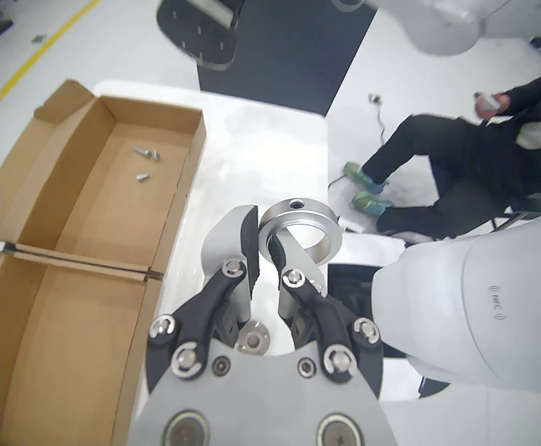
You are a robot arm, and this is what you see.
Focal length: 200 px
Question: In terms of distance to the camera, which is greater: the collar at 326,220 or point 360,118? Use a full sentence.
Answer: From the camera's viewpoint, the farther of the collar at 326,220 and point 360,118 is point 360,118.

Question: Which is at a greater distance from the camera, point 415,160 or point 158,368? Use a full sentence.
Answer: Seen from the camera, of point 415,160 and point 158,368 the further one is point 415,160.

Question: Let me check the distance from point 415,160 to the collar at 326,220. Answer in cm. Use a full sentence.
Answer: The 3D distance between point 415,160 and the collar at 326,220 comes to 182.3 cm.

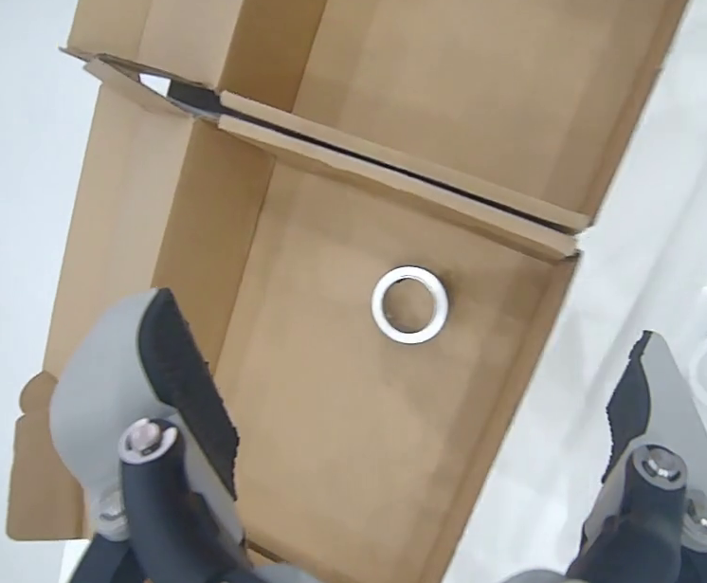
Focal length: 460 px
Question: In terms of distance to the camera, which is greater: point 170,43 or point 54,272? Use a full sentence.
Answer: From the camera's viewpoint, the farther of point 170,43 and point 54,272 is point 54,272.

Question: Which is at a greater distance from the camera, point 588,385 or point 17,133? Use a full sentence.
Answer: Seen from the camera, of point 588,385 and point 17,133 the further one is point 17,133.

Question: Let me check the distance from point 17,133 to point 383,56. Answer in cm. Use a full sentence.
Answer: The 3D distance between point 17,133 and point 383,56 comes to 150.9 cm.

